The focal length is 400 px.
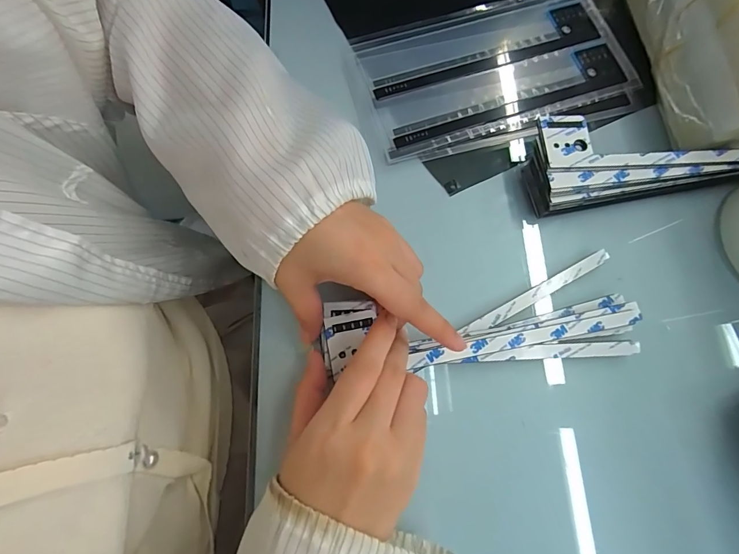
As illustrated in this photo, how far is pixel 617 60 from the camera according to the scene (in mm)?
348

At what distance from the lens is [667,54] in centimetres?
31.6

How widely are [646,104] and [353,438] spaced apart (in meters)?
0.37

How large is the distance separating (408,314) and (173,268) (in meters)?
0.20

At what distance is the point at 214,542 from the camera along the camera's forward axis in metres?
0.34

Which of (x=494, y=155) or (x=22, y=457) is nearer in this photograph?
(x=22, y=457)

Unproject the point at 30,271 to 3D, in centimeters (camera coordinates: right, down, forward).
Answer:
(-16.5, -0.4, 19.8)

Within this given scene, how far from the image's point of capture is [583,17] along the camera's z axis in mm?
356

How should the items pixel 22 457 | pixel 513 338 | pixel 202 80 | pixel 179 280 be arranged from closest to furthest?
pixel 22 457 → pixel 202 80 → pixel 513 338 → pixel 179 280

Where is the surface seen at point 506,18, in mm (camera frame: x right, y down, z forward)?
(129, -243, 355)

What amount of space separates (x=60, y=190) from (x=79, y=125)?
0.05m

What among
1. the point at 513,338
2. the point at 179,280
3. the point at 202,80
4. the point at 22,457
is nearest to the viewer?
the point at 22,457

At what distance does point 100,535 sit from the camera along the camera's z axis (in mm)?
239

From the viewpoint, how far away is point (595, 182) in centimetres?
29.5

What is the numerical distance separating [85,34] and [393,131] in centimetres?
21.6

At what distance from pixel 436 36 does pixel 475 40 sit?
37 millimetres

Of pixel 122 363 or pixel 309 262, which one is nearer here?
pixel 309 262

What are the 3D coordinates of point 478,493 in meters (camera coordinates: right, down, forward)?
(0.141, 0.275, 0.537)

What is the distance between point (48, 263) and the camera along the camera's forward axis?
0.20m

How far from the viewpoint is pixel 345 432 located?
219 mm

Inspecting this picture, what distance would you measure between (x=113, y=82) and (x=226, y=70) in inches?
3.60

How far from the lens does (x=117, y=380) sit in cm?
25.9
